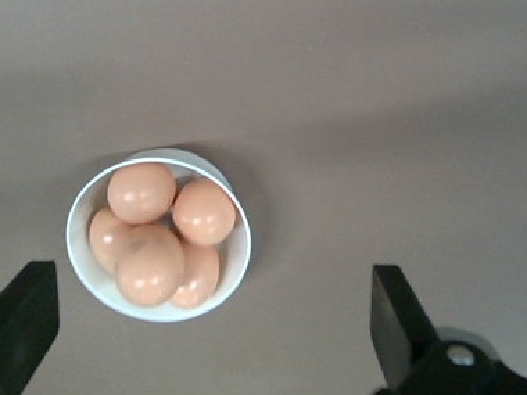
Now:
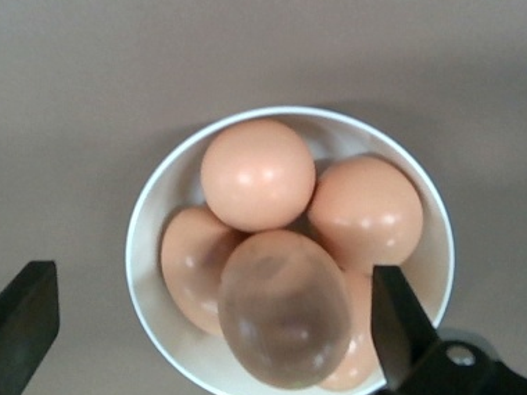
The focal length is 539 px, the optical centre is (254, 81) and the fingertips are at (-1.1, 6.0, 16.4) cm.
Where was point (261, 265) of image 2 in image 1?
[134, 245]
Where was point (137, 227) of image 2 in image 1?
[73, 220]
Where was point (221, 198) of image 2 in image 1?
[117, 207]
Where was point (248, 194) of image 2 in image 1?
[131, 205]
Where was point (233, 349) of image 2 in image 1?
[118, 287]
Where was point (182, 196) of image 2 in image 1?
[101, 201]
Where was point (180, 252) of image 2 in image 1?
[100, 233]
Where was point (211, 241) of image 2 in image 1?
[117, 227]
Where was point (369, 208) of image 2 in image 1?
[199, 213]
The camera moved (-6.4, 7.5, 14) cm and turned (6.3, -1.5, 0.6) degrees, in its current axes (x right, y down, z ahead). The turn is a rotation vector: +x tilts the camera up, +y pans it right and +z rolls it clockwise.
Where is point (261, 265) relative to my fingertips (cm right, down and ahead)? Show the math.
Same point in image 1: (134, 245)
Lens distortion: small
With the camera's turn undone = (134, 245) rotated by (-6.3, 1.5, -0.6) degrees = (146, 312)
Parallax in x = 146 - 261 = -115 px
Pixels from centre = 146 - 254 = -108 px
Depth = (focal length × move right - pixels from centre × move ahead) / parallax = (539 × (-6.4) - (-108) × 14) / (-115) = (-3449.6 - (-1512)) / (-115) = -1937.6 / (-115) = 16.8 cm
Right of the camera = (x - centre x) × depth / focal length = (261 - 254) × 16.8 / 539 = 0.2 cm
Down from the camera = (y - centre y) × depth / focal length = (265 - 81) × 16.8 / 539 = 5.7 cm
Offset = (right, down, depth) - fingertips = (0.2, 5.7, 16.8) - (-1.1, 6.0, 16.4) = (1.3, -0.3, 0.4) cm
Would the fingertips close on that exact spot? maybe
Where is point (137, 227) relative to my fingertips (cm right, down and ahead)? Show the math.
Same point in image 1: (73, 220)
Lens distortion: small
With the camera's turn undone = (73, 220) rotated by (-6.3, 1.5, -0.6) degrees = (84, 286)
Parallax in y = 286 - 227 = 59 px
Pixels from centre = 286 - 81 = 205 px
Depth = (focal length × move down - pixels from centre × move ahead) / parallax = (539 × 7.5 - 205 × 14) / 59 = (4042.5 - 2870) / 59 = 1172.5 / 59 = 19.9 cm
Right of the camera = (x - centre x) × depth / focal length = (137 - 254) × 19.9 / 539 = -4.3 cm
Down from the camera = (y - centre y) × depth / focal length = (227 - 81) × 19.9 / 539 = 5.4 cm
Offset = (right, down, depth) - fingertips = (-4.3, 5.4, 19.9) - (-1.1, 6.0, 16.4) = (-3.2, -0.6, 3.5) cm
Would the fingertips close on that exact spot? no
